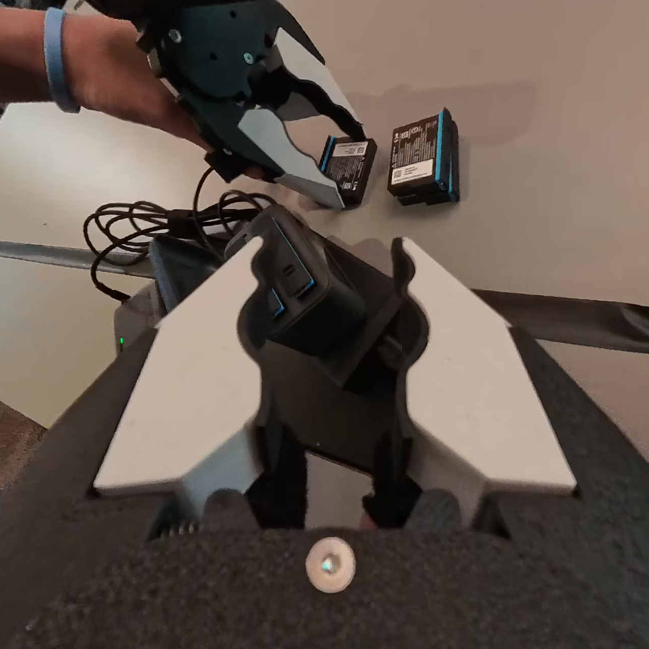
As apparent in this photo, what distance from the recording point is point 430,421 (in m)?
0.073

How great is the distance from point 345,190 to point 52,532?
0.276 meters

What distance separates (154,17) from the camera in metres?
0.189

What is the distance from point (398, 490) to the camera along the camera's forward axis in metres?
0.231

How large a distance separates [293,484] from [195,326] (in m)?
0.189

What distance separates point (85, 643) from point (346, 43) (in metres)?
0.432

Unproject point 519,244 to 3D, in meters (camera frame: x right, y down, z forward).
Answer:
(0.116, -0.049, 0.234)

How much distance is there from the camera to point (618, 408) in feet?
0.628

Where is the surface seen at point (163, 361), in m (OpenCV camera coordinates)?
(-0.033, 0.007, 0.087)

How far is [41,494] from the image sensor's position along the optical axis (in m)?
0.066

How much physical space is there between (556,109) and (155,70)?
24.0cm

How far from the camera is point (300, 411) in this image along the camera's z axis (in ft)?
0.906

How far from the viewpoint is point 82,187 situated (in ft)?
1.721

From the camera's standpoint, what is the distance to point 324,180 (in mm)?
276

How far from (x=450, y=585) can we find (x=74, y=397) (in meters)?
0.432

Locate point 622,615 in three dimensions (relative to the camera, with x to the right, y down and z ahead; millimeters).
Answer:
(36, 34, 51)

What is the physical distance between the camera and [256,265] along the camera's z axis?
11.7 cm
